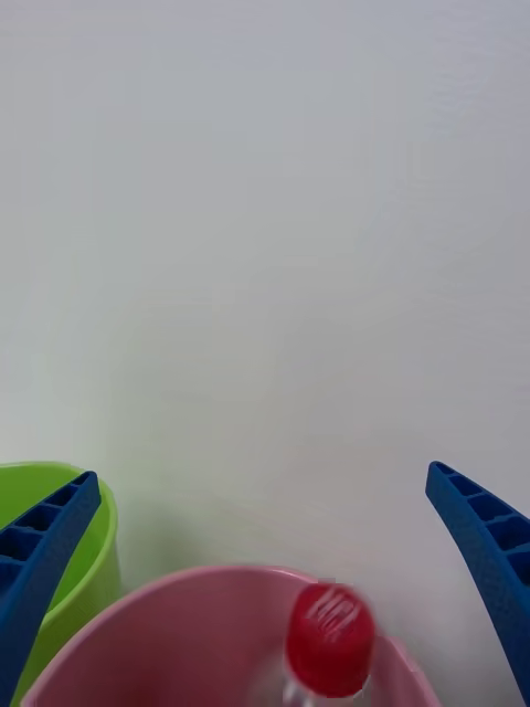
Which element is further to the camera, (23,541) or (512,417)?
(512,417)

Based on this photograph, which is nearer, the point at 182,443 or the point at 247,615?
the point at 247,615

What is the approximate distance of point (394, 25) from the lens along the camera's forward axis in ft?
0.705

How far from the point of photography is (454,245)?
217 millimetres

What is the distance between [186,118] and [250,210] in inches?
2.92

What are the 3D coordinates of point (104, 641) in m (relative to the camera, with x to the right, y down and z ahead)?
(-0.072, 0.132, 0.199)

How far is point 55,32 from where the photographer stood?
311mm

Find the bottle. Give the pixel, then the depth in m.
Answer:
(329, 641), 0.200 m

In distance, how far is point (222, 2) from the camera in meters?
0.249

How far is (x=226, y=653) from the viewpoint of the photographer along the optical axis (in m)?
0.231

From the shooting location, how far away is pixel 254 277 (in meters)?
0.277

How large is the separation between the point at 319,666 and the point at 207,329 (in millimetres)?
206

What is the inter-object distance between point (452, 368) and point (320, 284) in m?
0.086

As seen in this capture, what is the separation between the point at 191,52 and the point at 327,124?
10.3 centimetres

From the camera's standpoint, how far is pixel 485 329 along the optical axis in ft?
0.721

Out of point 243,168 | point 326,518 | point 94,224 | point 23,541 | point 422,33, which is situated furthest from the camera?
point 94,224

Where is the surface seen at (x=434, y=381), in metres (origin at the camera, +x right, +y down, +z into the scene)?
(0.095, 0.014, 0.237)

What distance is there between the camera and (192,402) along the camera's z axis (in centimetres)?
33.0
